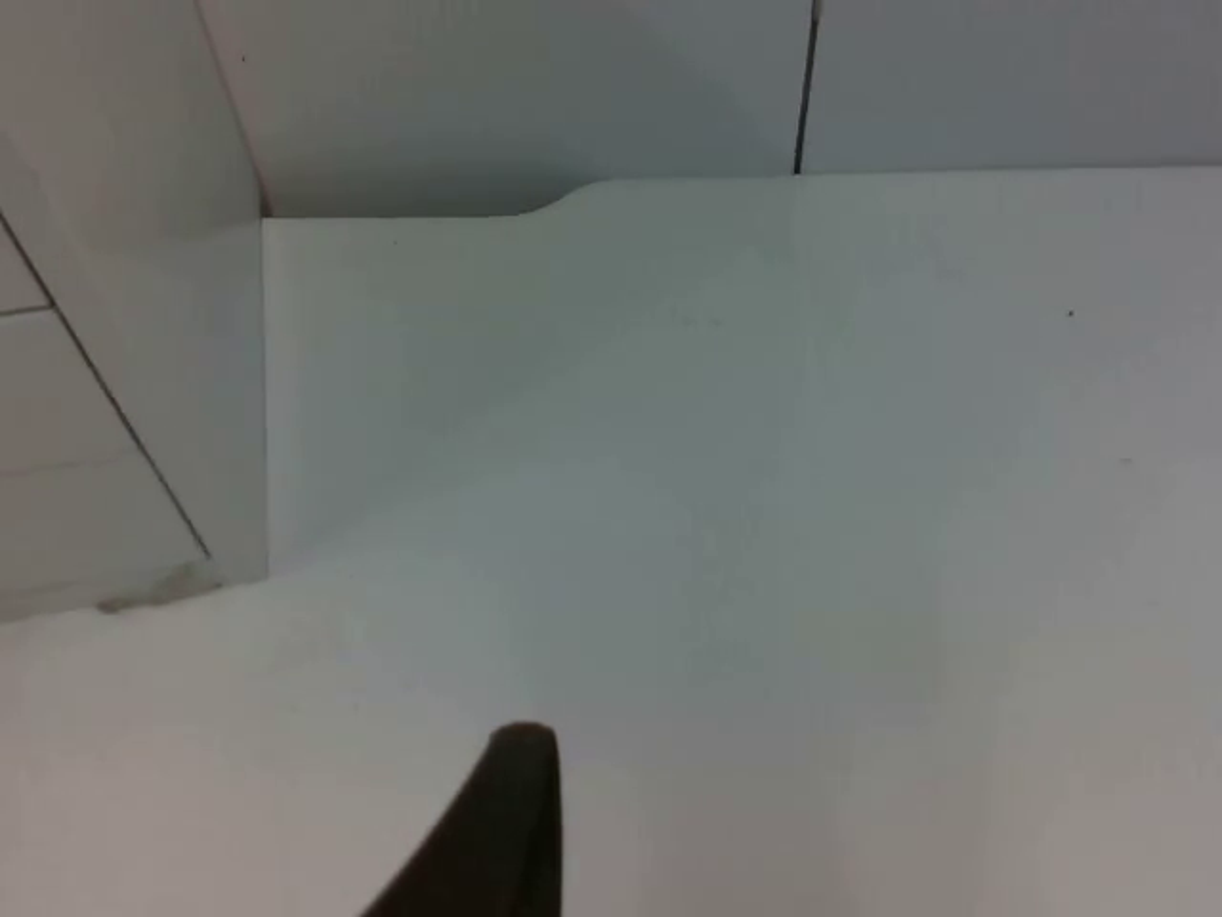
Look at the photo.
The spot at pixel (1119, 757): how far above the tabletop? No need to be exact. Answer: 0cm
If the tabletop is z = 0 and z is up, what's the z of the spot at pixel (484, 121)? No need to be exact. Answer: 5cm
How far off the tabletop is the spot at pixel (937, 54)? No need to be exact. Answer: 8cm
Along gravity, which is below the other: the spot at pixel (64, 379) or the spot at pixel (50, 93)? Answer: the spot at pixel (64, 379)
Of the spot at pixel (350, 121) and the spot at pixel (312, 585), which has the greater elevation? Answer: the spot at pixel (350, 121)
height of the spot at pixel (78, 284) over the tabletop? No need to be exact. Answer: 18cm
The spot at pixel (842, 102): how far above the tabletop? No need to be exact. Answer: 5cm
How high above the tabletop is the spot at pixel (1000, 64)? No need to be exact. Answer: 7cm
